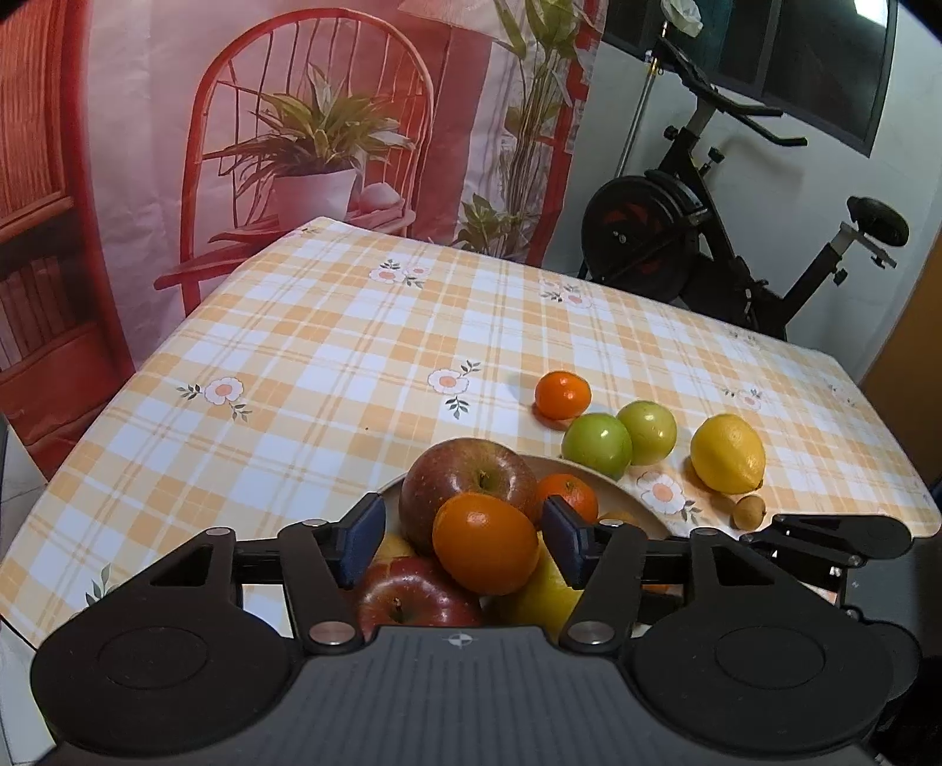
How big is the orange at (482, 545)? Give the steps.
Actual size ≈ 3.3 cm
Endpoints: (459, 584), (508, 504)
Apparent size = √((508 − 459)² + (584 − 504)²) = 94 px
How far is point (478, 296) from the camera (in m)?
0.444
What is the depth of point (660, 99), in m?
1.294
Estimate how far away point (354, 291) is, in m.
0.411
